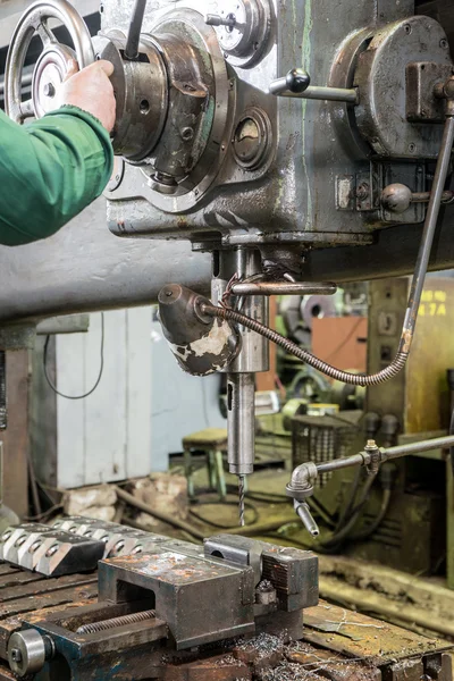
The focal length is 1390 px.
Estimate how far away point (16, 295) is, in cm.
376.6
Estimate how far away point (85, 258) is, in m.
3.510
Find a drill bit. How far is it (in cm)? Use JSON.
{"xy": [242, 498], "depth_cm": 276.2}
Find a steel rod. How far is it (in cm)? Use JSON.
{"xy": [283, 288], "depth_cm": 258.5}
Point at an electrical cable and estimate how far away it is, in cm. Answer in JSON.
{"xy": [305, 353], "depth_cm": 256.4}
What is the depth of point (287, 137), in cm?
251.0
